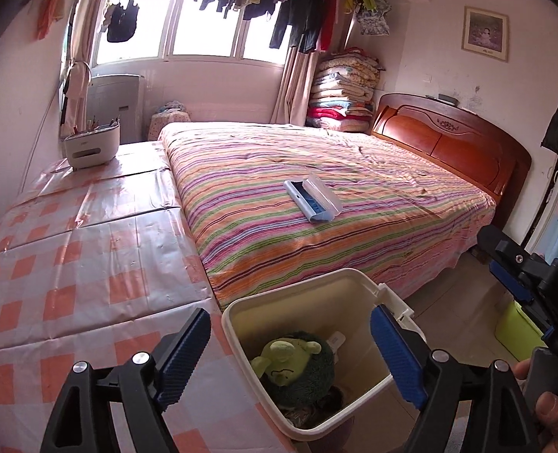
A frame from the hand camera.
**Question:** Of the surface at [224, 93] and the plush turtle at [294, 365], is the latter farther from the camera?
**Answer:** no

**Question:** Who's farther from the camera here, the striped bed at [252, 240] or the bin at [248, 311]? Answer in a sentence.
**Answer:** In terms of distance to the camera, between the striped bed at [252, 240] and the bin at [248, 311] the larger belongs to the striped bed.

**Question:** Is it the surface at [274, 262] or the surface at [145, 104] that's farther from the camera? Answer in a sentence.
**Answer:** Comparing the surface at [145, 104] and the surface at [274, 262], the more distant object is the surface at [145, 104].

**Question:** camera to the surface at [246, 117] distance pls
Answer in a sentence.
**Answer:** The surface at [246, 117] is at a depth of 2.638 meters.

